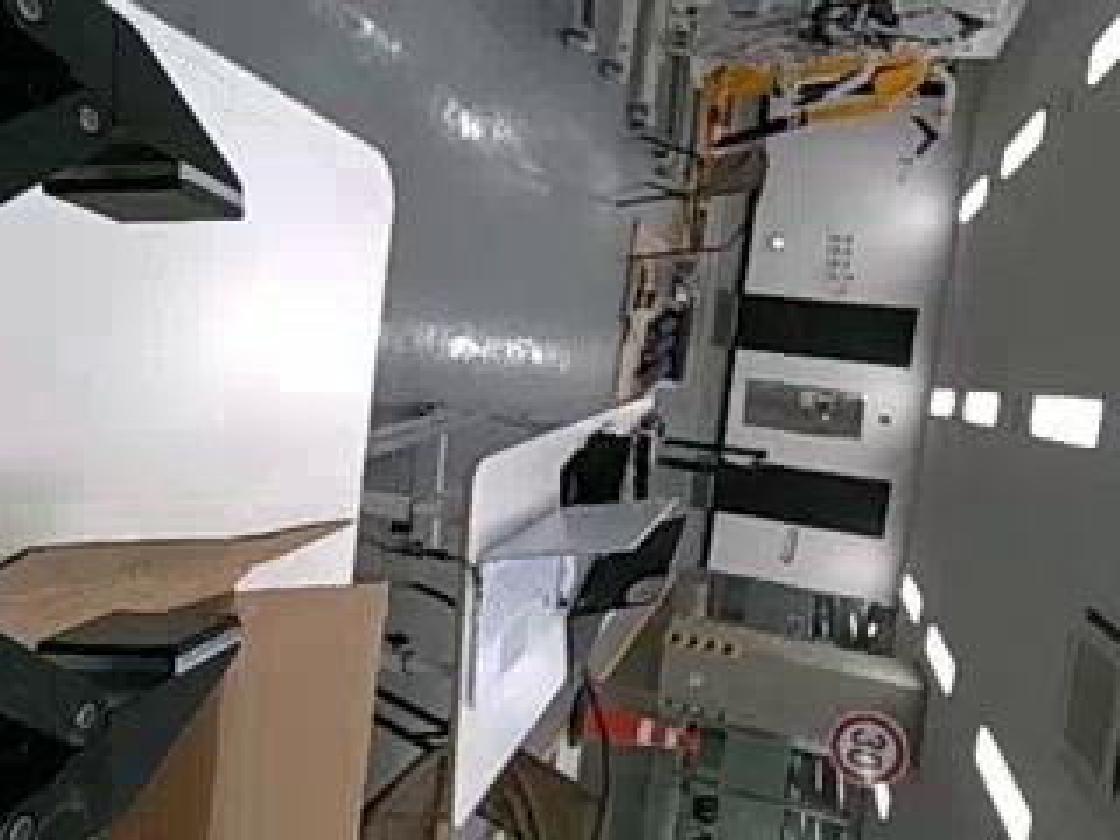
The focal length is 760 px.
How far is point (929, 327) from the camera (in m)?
9.55
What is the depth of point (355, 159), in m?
0.54
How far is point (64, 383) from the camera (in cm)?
37.8
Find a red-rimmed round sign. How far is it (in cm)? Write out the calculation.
Pixel: (866, 743)
Opposite edges: (831, 749), (908, 749)
Span in the image = 908 − 831 = 77 px
Real span ≈ 46.4 cm
Distance = focal length × real span ÷ span in the image = 760 × 46.4 ÷ 77 = 458.0 cm
